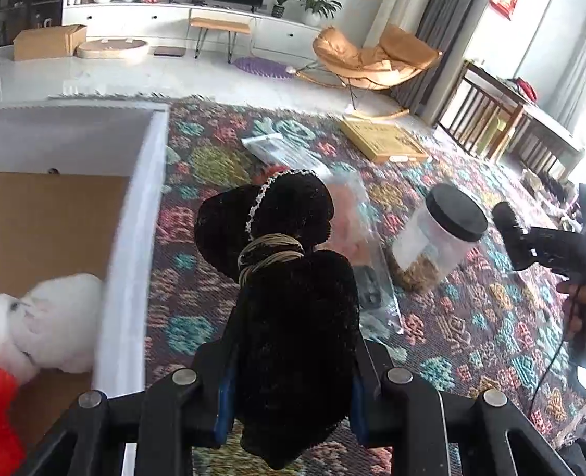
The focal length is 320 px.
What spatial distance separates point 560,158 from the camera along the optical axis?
7.659 feet

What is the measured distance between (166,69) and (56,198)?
2.06 metres

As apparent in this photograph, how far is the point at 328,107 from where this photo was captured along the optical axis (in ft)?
6.69

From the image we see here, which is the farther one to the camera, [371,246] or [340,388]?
[371,246]

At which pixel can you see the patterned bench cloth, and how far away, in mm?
[468, 335], 359 mm

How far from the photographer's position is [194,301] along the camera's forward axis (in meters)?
0.29

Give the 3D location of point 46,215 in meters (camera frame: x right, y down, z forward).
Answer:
(-0.285, -0.025, 0.292)

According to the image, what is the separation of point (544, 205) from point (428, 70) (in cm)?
190.4

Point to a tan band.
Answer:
(270, 251)

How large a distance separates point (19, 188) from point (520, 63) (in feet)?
11.36

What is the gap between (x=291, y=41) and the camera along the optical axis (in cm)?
241.4

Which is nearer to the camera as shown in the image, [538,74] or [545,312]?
[545,312]

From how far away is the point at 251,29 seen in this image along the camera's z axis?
7.435ft

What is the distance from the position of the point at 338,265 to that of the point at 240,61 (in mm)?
2676

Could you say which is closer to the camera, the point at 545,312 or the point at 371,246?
the point at 371,246

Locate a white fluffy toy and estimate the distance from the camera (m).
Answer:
(41,319), 0.162 m

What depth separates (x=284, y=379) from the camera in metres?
0.09

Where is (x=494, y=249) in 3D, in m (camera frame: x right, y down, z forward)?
(0.376, 0.023, 0.517)

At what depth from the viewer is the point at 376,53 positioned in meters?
1.86

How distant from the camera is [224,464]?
19.9 centimetres

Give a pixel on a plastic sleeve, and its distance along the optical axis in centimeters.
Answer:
(364, 251), 36.4 centimeters
